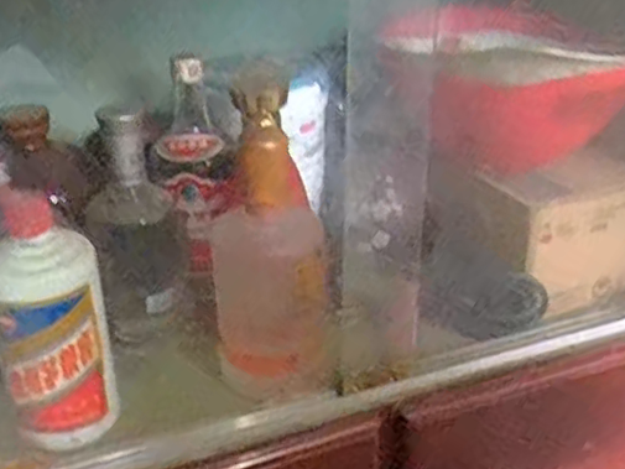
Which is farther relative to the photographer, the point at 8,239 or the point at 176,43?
the point at 176,43

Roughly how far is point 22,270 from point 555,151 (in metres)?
0.454

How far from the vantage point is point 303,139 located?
738 millimetres

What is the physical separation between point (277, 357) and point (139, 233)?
0.504 feet

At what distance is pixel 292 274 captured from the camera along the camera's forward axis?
1.842ft

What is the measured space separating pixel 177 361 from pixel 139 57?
1.059 ft

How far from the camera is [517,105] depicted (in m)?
0.631

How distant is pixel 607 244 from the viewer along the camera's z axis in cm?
68.1

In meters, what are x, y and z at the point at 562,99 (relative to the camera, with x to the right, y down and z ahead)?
(0.193, -0.104, 0.608)

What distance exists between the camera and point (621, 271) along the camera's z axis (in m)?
0.688

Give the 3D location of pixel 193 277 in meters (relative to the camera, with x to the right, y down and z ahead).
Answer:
(-0.107, 0.039, 0.684)

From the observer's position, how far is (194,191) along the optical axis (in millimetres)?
656

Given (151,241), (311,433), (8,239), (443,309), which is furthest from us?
(443,309)

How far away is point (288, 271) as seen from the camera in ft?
1.843

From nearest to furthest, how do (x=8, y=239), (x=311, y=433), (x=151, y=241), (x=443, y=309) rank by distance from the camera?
(x=8, y=239) → (x=311, y=433) → (x=151, y=241) → (x=443, y=309)

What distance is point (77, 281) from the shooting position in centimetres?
49.6

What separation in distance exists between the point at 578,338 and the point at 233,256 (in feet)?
1.029

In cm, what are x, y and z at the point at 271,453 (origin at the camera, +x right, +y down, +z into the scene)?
(-3.0, 15.9, 55.0)

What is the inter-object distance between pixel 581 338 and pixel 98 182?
1.399ft

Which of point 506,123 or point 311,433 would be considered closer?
point 311,433

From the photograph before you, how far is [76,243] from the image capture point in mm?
504

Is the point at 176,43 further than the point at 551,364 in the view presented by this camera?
Yes

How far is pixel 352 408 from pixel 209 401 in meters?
0.141
